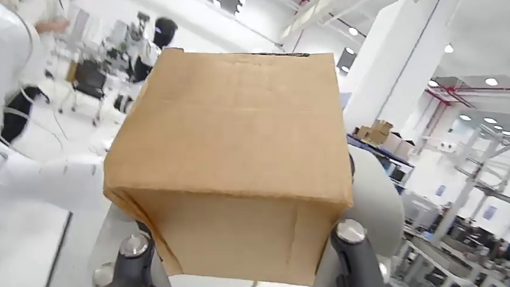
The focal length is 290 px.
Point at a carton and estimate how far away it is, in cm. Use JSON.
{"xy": [230, 146], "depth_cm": 9.3}
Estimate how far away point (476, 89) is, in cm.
641.5
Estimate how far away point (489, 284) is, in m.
3.266
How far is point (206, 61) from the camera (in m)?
0.122
